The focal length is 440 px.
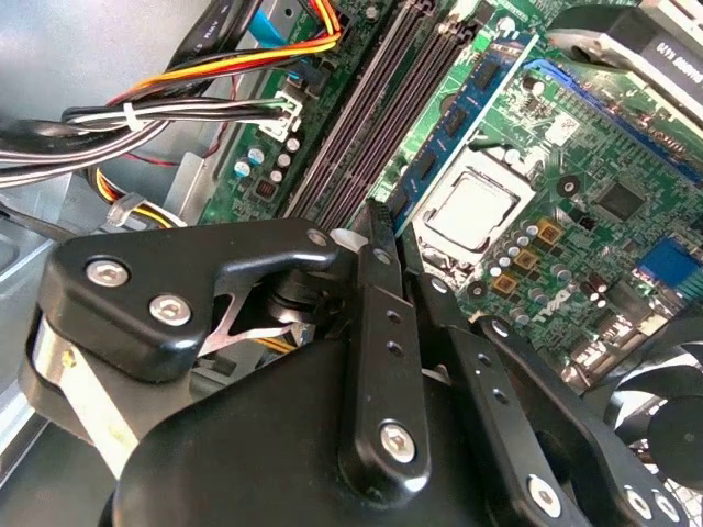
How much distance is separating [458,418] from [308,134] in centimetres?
15.6

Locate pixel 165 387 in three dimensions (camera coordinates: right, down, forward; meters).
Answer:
(-0.031, 0.021, 0.073)

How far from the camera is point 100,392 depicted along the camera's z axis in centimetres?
6.9

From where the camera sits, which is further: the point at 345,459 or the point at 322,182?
the point at 322,182

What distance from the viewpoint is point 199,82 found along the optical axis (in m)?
0.15

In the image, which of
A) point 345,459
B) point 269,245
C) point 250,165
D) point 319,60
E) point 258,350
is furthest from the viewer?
point 258,350

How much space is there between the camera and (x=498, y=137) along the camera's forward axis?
0.21m

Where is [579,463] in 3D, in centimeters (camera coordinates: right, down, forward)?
(4.9, 4.3, 9.1)

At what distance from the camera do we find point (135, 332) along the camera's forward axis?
6.8cm

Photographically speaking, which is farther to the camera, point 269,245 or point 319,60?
point 319,60

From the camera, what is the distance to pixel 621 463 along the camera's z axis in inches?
3.46

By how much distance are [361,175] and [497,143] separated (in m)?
0.07

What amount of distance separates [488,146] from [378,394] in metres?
0.17

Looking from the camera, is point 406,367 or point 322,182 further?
point 322,182

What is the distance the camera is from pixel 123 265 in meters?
0.08

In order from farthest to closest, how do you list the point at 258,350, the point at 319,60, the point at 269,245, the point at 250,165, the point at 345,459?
the point at 258,350 > the point at 250,165 > the point at 319,60 > the point at 269,245 > the point at 345,459

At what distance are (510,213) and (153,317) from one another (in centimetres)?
19.4

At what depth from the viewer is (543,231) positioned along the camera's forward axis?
0.23 meters

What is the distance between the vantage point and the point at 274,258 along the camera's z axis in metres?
0.10

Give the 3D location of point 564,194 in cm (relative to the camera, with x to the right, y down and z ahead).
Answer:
(11.1, -3.4, 22.4)

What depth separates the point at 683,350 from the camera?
19.7cm

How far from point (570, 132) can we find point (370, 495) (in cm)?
20.3

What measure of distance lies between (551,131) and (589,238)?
68mm
